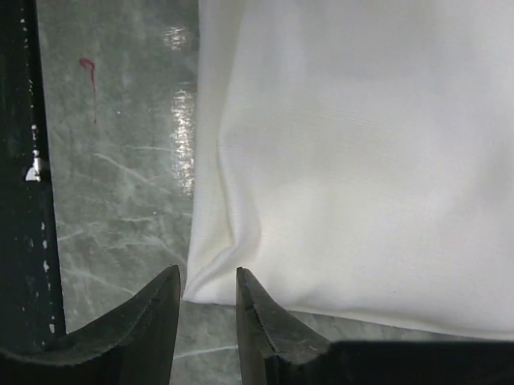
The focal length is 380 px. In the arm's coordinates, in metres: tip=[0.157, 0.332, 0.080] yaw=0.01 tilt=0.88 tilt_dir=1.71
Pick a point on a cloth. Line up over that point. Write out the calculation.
Cloth: pixel (359, 152)
Where the gripper would land: (225, 265)
Gap right in the image ≈ 0.070 m
Gap up in the image ≈ 0.059 m
Image right, in the arm's axes = (cos(yaw), sin(yaw)) = (cos(0.01), sin(0.01)) = (1.000, 0.010)
Image up, in the arm's axes = (-sin(yaw), cos(yaw)) = (-0.010, 1.000)
Move = gap right * image right + gap up * image up = 0.070 * (1.000, 0.010) + 0.059 * (-0.010, 1.000) = (0.069, 0.060) m
New position = tip + move = (0.157, 0.332) + (0.069, 0.060) = (0.226, 0.392) m
Distance to move = sqrt(0.069^2 + 0.060^2) = 0.091 m
Lined up already (within 0.02 m)? 0.091 >= 0.02, so no
